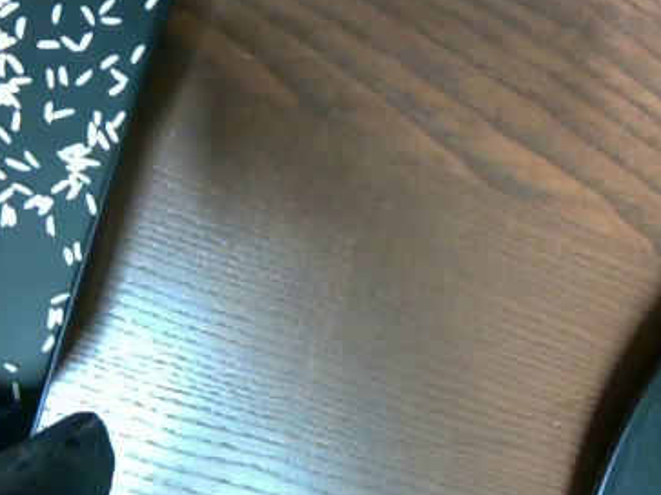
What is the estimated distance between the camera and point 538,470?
0.25 meters

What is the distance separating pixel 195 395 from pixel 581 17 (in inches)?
8.13

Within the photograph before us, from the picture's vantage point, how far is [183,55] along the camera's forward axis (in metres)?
0.20

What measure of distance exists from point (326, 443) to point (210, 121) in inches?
5.05

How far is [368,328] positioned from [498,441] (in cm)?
7.6

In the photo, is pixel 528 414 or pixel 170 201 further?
pixel 528 414

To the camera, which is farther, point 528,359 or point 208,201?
point 528,359

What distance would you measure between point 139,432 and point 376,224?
11.4 cm

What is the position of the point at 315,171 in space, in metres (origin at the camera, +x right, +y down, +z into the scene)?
(-0.005, -0.028, 0.216)

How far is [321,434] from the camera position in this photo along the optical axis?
231 mm

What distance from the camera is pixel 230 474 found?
0.23 m

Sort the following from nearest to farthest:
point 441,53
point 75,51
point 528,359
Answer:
1. point 75,51
2. point 441,53
3. point 528,359

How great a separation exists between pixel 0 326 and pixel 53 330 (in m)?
0.02

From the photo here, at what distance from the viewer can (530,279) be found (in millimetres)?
234

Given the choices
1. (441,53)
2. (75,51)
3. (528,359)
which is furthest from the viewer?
(528,359)

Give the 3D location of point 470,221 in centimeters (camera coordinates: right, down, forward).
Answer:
(5.5, -1.0, 22.7)

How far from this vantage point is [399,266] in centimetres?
22.6

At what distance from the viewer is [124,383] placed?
0.22 m

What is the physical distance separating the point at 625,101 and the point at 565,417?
5.34 inches

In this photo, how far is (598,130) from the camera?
22.9cm

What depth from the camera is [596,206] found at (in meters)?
0.23

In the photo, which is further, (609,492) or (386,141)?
(609,492)

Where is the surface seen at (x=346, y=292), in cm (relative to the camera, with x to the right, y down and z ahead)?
(0.7, 1.7, 22.5)
